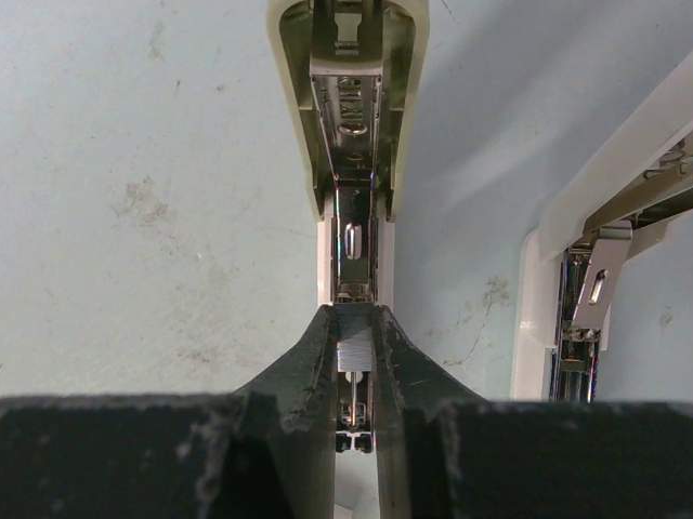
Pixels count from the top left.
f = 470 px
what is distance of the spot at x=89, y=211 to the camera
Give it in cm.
19.3 cm
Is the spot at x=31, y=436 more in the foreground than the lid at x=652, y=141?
yes
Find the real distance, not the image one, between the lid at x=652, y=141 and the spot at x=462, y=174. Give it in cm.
8.8 cm
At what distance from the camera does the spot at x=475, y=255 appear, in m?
0.188 m
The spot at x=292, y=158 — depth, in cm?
18.7 cm
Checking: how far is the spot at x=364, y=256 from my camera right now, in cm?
14.4 cm
